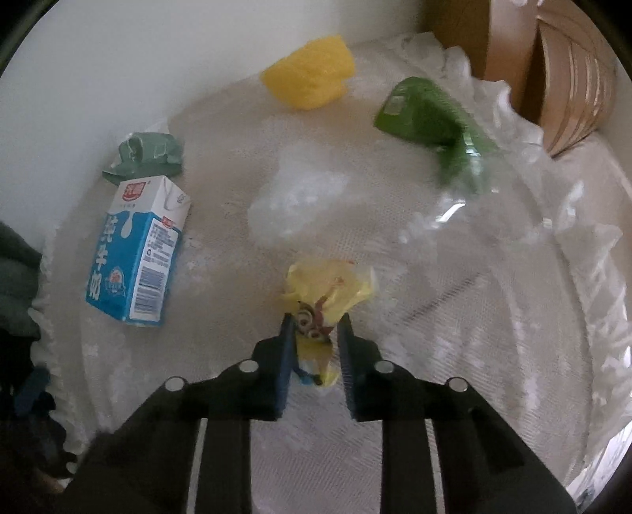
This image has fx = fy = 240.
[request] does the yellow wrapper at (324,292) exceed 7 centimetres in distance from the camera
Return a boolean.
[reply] True
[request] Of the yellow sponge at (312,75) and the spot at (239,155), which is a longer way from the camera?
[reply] spot at (239,155)
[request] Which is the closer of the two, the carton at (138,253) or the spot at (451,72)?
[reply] carton at (138,253)
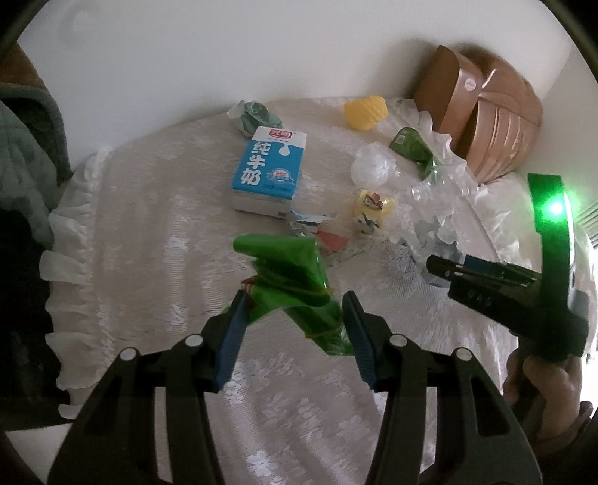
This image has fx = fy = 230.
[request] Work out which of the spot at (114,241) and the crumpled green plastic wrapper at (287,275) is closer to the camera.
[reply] crumpled green plastic wrapper at (287,275)
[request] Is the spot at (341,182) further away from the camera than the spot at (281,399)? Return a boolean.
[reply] True
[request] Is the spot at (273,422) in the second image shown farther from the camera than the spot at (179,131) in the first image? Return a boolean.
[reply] False
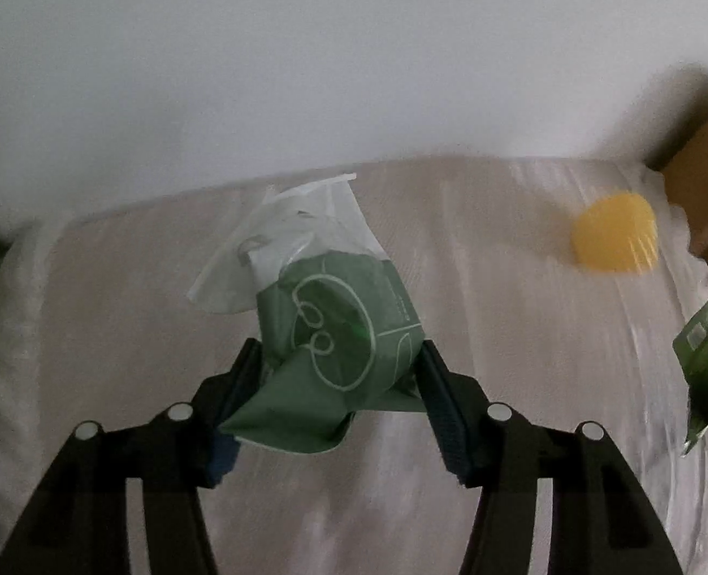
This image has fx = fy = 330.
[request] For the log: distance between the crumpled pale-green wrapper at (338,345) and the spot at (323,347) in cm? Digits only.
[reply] 0.4
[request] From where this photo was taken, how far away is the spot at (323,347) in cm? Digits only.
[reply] 8.1
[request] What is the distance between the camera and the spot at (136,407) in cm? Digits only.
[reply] 14.6
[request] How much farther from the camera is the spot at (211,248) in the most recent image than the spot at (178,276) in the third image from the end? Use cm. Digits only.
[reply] 2.5
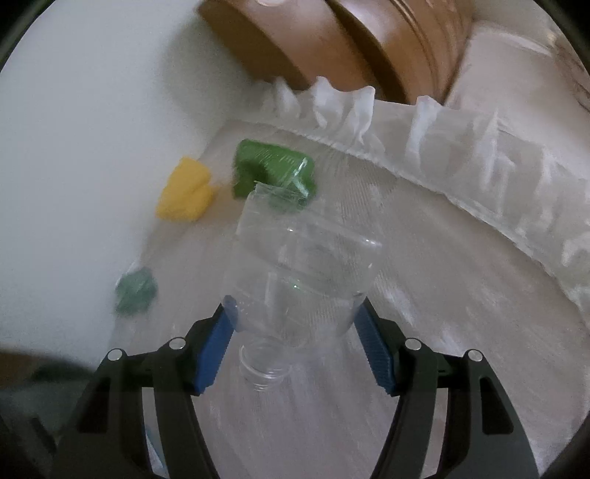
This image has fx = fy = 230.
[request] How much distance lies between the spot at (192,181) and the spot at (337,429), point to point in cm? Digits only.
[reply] 27.2
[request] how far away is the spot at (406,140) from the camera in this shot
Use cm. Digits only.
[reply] 15.7
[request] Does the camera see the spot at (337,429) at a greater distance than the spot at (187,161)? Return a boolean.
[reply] False
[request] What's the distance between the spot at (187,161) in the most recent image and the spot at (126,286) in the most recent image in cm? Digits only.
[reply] 20.3
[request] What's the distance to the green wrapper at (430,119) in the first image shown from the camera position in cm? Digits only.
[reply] 14.4
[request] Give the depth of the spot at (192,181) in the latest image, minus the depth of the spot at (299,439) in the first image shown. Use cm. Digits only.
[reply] 11.0
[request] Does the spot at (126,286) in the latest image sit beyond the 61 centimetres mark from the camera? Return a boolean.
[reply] False
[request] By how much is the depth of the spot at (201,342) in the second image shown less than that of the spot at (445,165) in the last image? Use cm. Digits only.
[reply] 6.1
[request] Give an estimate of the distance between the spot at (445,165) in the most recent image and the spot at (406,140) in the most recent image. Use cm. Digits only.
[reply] 4.0
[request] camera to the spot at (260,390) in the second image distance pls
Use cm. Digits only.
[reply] 17.8
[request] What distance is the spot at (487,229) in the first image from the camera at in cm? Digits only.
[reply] 13.6
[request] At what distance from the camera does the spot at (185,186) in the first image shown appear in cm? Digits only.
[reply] 18.1
